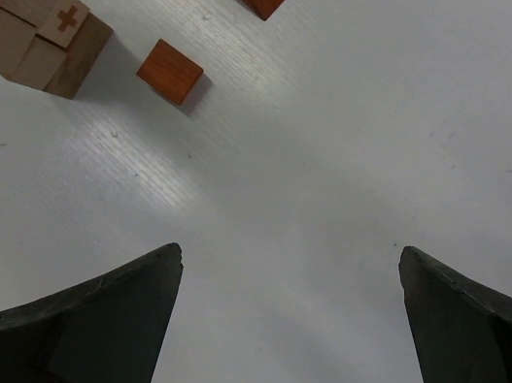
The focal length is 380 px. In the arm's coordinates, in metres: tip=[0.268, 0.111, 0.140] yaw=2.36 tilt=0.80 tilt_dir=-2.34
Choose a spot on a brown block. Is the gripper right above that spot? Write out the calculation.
Brown block: at (166, 70)
Going straight down, the gripper lands at: (298, 218)
Offset right in the image ≈ -0.088 m
Offset up in the image ≈ 0.101 m
Image right, in the arm's axes = (cos(yaw), sin(yaw)) = (cos(2.36), sin(2.36)) = (-0.710, 0.704)
Image up, in the arm's axes = (-sin(yaw), cos(yaw)) = (-0.704, -0.710)
Move = offset right · image right + offset up · image up = -0.088 · (-0.710, 0.704) + 0.101 · (-0.704, -0.710) = (-0.009, -0.134) m
Goal = tip + move = (0.268, 0.111) + (-0.009, -0.134) = (0.259, -0.023) m
Length of the move = √((-0.009)² + (-0.134)²) = 0.134 m
Lined up (within 0.02 m)? 0.134 ≥ 0.02, so no
